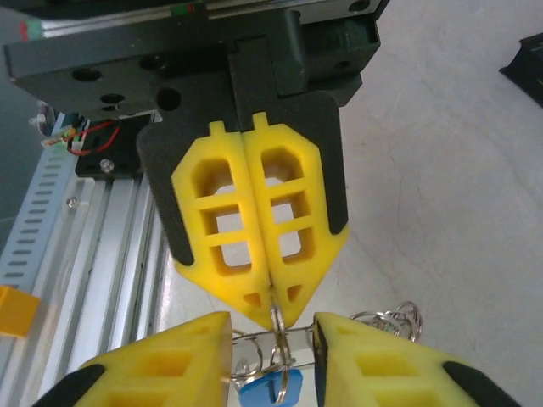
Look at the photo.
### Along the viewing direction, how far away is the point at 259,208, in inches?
around 3.6 in

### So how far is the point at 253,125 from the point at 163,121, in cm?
around 2.3 cm

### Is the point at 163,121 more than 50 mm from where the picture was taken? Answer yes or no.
yes

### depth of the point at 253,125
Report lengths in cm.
around 8.7 cm

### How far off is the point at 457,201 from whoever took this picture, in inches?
around 12.9 in

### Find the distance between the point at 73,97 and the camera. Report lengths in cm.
around 9.1 cm

